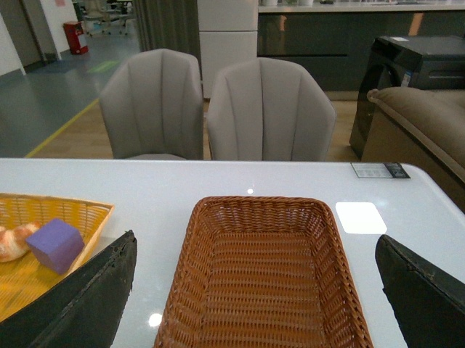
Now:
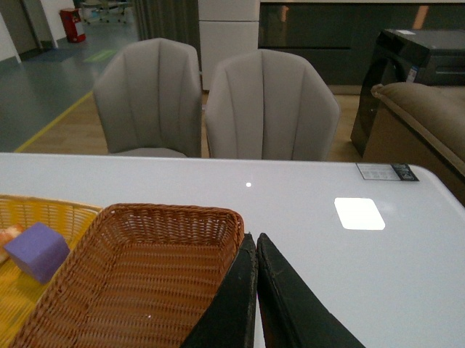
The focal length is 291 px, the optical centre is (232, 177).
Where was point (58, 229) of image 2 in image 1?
[72, 226]
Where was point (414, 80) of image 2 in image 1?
[408, 85]
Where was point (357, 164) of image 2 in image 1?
[351, 164]
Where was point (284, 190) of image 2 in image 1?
[283, 189]
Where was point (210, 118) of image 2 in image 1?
[211, 124]
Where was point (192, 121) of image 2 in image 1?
[195, 127]
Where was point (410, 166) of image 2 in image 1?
[402, 164]
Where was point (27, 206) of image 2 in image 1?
[44, 205]
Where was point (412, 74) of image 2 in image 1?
[406, 79]
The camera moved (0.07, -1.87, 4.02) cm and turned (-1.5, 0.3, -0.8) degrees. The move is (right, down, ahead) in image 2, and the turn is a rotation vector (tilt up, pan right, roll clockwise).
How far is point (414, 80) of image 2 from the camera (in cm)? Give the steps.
In image 1: (408, 85)
Lens distortion: small
Without the rotation = (408, 85) rotated by (1.5, -0.3, 0.8) degrees = (409, 79)
Disparity in x = 409 − 414 = -5 px, too small to triangulate
Depth by eye ≈ 154.6 cm
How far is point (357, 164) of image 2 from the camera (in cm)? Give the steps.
In image 1: (351, 164)
Lens distortion: small
Without the rotation = (351, 164) rotated by (1.5, -0.3, 0.8) degrees = (350, 158)
Disparity in x = 350 − 357 = -7 px, too small to triangulate
Depth by eye ≈ 77.6 cm
